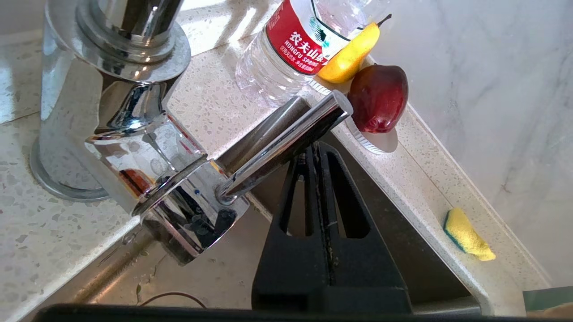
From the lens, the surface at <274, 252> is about 7.7 centimetres away.
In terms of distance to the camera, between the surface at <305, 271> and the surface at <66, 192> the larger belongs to the surface at <66, 192>.
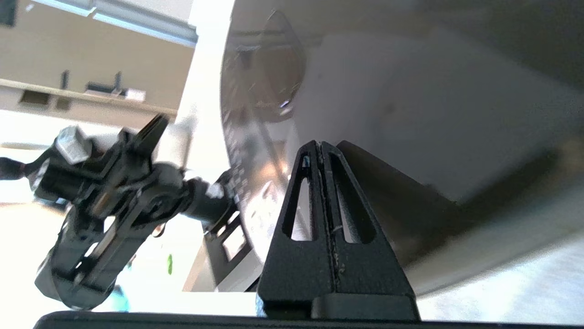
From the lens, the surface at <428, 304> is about 25.8 centimetres away.
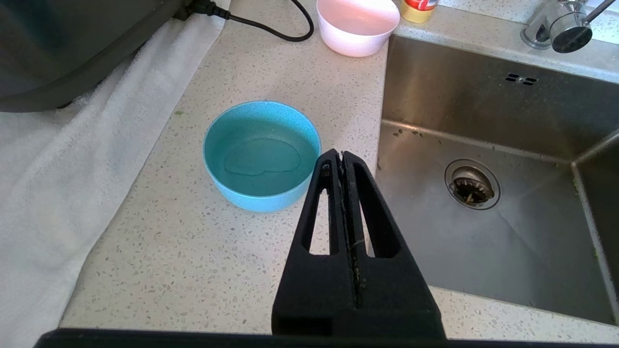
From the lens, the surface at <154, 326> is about 25.1 centimetres away.
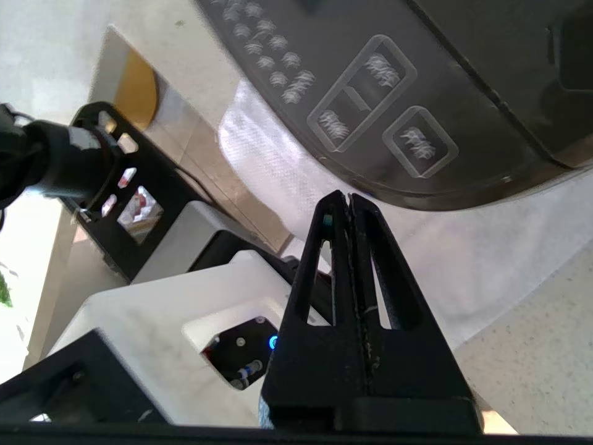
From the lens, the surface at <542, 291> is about 30.5 centimetres away.
